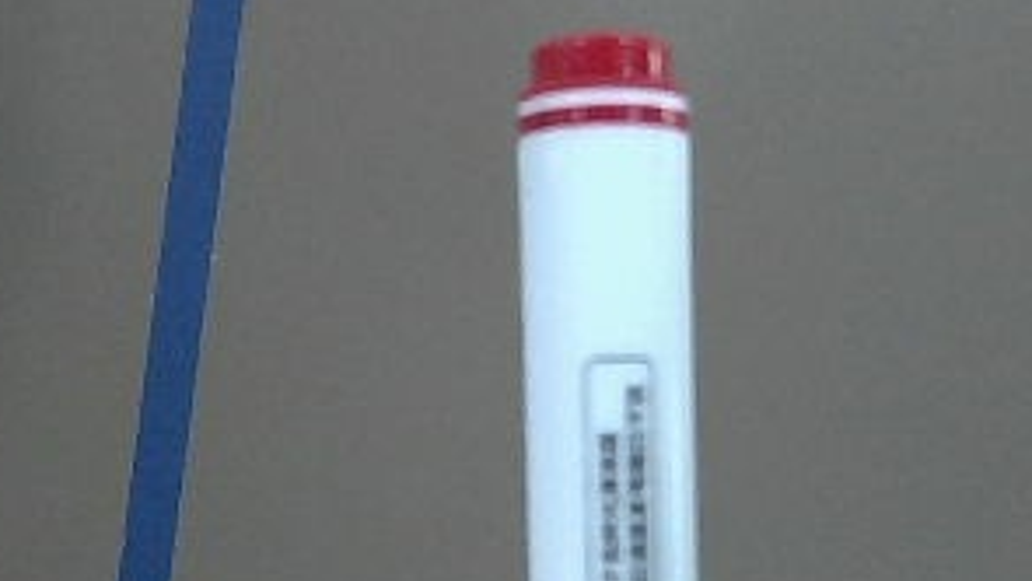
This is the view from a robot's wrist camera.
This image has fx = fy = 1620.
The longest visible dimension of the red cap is 1.2cm.
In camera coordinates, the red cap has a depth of 13.6cm.
